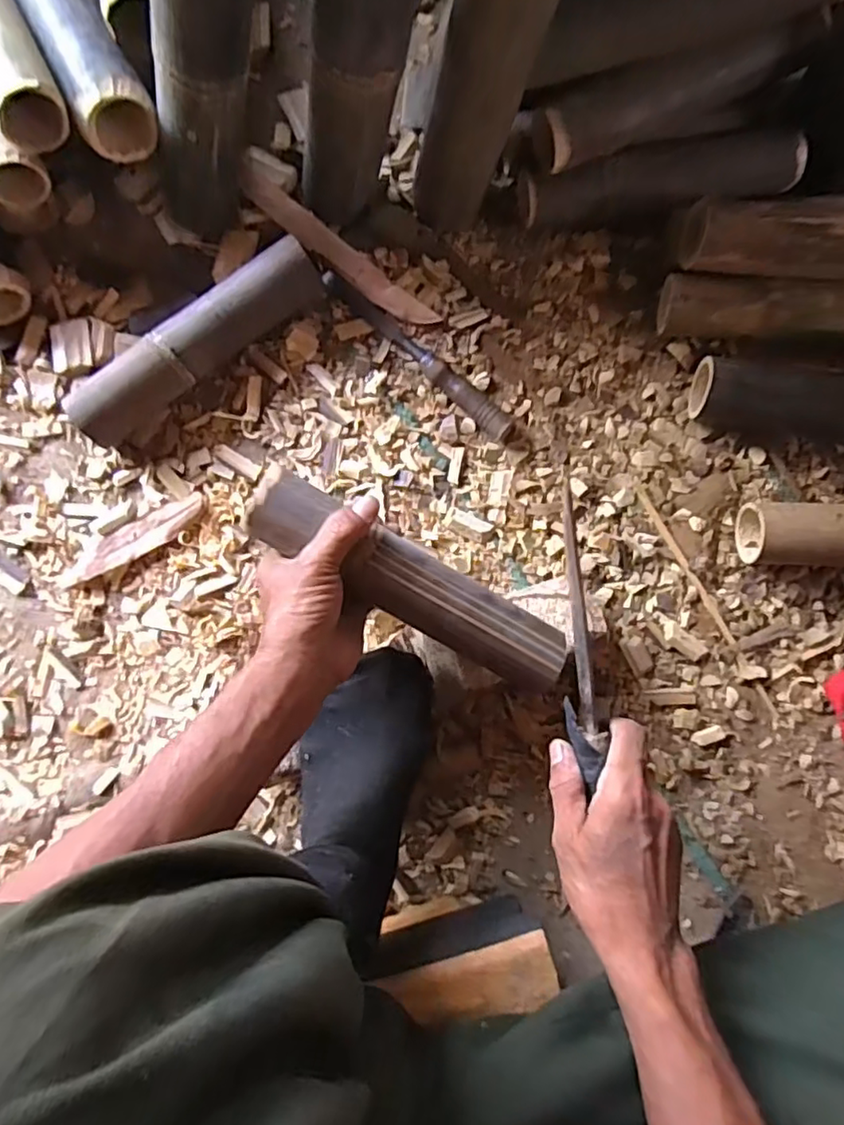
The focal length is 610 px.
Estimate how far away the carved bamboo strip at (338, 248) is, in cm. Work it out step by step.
Edges: (241, 174), (425, 325)
Real size ≈ 23.9 cm
Size in the image = √((425 − 241)² + (325 − 174)²) = 238 px
Distance from the camera = focal length × real size ÷ size in the image = 610 × 23.9 ÷ 238 = 61.3 cm
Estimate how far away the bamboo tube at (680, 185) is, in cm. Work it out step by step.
Edges: (517, 201), (807, 156)
Real size ≈ 28.5 cm
Size in the image = √((807 − 517)² + (201 − 156)²) = 293 px
Distance from the camera = focal length × real size ÷ size in the image = 610 × 28.5 ÷ 293 = 59.3 cm
